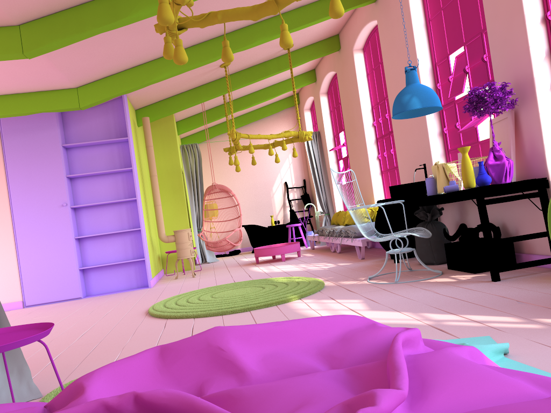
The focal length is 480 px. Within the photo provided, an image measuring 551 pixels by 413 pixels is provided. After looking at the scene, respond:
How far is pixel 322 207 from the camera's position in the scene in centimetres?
1144

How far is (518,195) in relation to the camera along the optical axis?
163 inches

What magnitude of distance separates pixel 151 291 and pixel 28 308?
1806mm

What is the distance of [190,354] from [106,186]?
21.9 ft

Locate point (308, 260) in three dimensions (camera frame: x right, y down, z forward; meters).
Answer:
(0.56, 0.83, 8.12)

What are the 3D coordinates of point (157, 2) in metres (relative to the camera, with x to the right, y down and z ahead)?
(-1.15, -2.05, 4.69)

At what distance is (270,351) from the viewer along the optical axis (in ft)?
4.58

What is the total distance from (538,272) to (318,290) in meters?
1.99

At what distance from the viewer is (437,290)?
4.00 m

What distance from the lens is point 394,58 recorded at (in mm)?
6900

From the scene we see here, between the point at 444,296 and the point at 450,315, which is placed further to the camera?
the point at 444,296

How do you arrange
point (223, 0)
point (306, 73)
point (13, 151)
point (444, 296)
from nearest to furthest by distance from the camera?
point (444, 296), point (223, 0), point (13, 151), point (306, 73)

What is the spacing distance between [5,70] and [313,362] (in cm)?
565

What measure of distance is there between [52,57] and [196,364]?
5.14 m

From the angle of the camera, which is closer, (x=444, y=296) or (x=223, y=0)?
(x=444, y=296)

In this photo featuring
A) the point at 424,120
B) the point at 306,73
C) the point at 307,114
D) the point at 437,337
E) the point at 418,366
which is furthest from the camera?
the point at 307,114

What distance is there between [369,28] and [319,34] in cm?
108

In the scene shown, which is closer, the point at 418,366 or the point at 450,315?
the point at 418,366

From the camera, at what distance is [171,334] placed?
3.78 meters

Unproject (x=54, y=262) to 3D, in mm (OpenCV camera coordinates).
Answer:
(-3298, 755, 7107)

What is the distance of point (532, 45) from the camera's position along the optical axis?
421cm

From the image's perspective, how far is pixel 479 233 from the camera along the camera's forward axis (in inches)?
212

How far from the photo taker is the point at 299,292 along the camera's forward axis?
15.2ft
